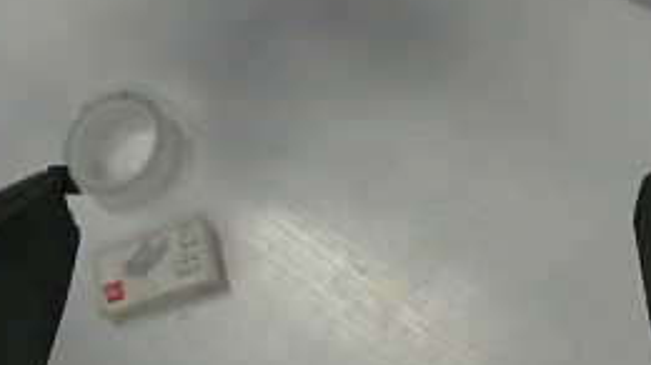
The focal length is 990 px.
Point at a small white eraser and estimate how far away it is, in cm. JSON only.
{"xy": [171, 266], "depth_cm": 42.9}
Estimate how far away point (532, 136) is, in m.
0.444
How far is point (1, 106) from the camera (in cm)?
49.3
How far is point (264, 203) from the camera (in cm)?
45.0
